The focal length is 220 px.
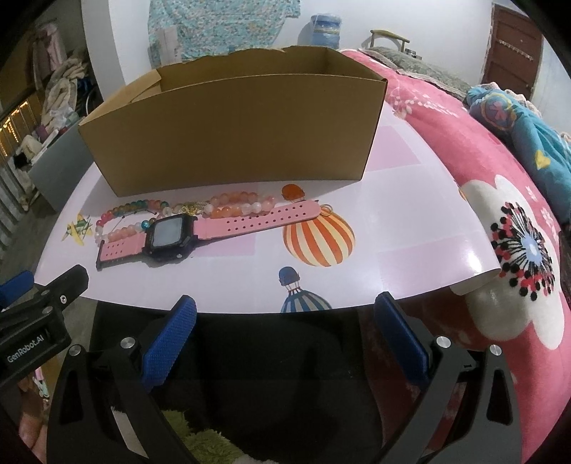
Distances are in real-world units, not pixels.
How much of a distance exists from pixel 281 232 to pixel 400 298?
0.113 meters

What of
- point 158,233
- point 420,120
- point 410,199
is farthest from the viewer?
point 420,120

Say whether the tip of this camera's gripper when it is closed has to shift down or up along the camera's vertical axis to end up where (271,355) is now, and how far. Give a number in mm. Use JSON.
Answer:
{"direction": "down", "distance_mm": 45}

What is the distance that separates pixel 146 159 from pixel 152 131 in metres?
0.037

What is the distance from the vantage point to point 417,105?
1.007 feet

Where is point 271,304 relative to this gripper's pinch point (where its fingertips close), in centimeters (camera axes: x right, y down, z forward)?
(-0.9, 1.4, 2.4)

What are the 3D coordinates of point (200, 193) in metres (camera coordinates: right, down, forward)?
(-0.087, -0.045, 0.218)

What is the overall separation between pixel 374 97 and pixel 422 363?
181 mm

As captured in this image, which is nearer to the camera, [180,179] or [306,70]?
[180,179]

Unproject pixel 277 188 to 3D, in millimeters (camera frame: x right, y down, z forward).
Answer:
(-6, -48, 218)

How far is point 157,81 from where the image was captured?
25.9 centimetres

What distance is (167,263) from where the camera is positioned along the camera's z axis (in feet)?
0.565

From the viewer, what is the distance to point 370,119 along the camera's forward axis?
0.523ft

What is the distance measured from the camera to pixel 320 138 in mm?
178

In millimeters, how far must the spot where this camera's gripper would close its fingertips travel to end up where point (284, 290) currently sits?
31

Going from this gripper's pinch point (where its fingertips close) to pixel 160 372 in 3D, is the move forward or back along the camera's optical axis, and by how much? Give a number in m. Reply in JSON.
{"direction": "back", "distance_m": 0.066}

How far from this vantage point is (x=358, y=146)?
185mm

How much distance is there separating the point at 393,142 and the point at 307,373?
0.286m

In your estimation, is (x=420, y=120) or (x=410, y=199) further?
(x=420, y=120)

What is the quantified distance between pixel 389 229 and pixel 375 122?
9.8 centimetres

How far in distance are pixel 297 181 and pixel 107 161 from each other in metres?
0.214

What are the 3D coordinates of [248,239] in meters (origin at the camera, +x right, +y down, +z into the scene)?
(-0.029, 0.003, 0.185)

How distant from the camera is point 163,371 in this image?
66 millimetres

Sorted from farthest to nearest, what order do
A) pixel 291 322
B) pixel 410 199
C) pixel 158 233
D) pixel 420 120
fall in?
1. pixel 420 120
2. pixel 410 199
3. pixel 158 233
4. pixel 291 322

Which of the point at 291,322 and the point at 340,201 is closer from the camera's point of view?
the point at 291,322

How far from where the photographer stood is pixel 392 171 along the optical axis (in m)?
0.223

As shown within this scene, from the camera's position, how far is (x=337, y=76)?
127 mm
